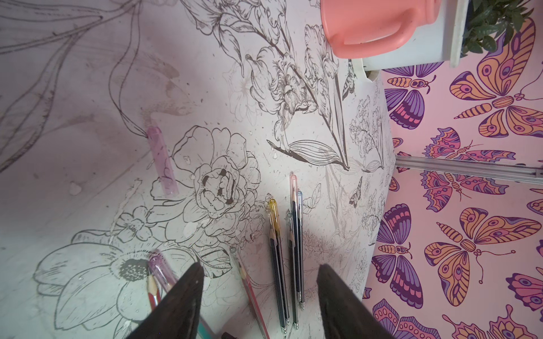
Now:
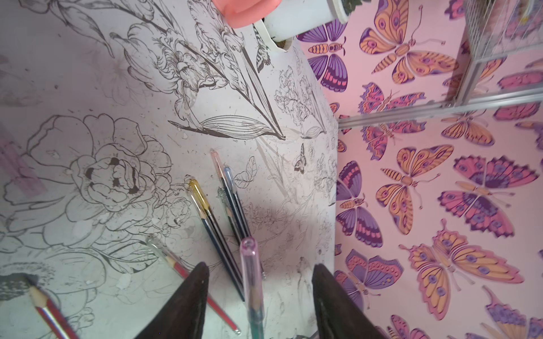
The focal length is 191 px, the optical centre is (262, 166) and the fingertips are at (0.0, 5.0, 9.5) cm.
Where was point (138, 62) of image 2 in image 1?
[259, 82]
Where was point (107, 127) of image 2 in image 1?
[225, 140]
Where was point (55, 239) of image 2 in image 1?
[171, 235]
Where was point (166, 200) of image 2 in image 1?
[248, 215]
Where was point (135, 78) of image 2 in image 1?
[253, 98]
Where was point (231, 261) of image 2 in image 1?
[283, 284]
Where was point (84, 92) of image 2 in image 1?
[217, 106]
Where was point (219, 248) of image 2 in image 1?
[277, 269]
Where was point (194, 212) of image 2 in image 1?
[266, 230]
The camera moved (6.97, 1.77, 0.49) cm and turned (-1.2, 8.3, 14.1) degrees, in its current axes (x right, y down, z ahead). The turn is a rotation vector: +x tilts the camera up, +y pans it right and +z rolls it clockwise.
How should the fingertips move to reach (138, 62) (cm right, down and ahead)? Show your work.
Same point in image 1: (259, 82)
Lens distortion: small
Corrected for the turn = (259, 82) rotated by (1.2, -8.3, -14.1) degrees = (210, 82)
Disparity in x = 210 − 138 = 72 px
Pixels from centre = 210 − 262 = -52 px
Depth = (focal length × move right − pixels from centre × move ahead) / disparity = (191 × 6.97 − (-52) × 0.49) / 72 = (1331.27 − (-25.48)) / 72 = 1356.75 / 72 = 18.8 cm
Right of the camera ≈ -12.2 cm
Down from the camera ≈ -9.6 cm
Offset = (right, down, depth) − fingertips = (-12.2, -9.6, 18.8) − (0.0, 5.0, 9.5) = (-12.2, -14.6, 9.3) cm
Would closing now pinch that exact spot? no
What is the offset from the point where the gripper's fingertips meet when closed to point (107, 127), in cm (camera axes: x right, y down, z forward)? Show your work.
Same point in image 1: (225, 140)
Lens distortion: small
Corrected for the turn = (225, 140) rotated by (1.2, -8.3, -14.1) degrees = (189, 149)
Disparity in x = 189 − 107 = 82 px
Pixels from centre = 189 − 262 = -73 px
Depth = (focal length × move right − pixels from centre × move ahead) / disparity = (191 × 6.97 − (-73) × 0.49) / 82 = (1331.27 − (-35.77)) / 82 = 1367.04 / 82 = 16.7 cm
Right of the camera ≈ -13.6 cm
Down from the camera ≈ -3.2 cm
Offset = (right, down, depth) − fingertips = (-13.6, -3.2, 16.7) − (0.0, 5.0, 9.5) = (-13.6, -8.2, 7.2) cm
Would closing now pinch that exact spot? no
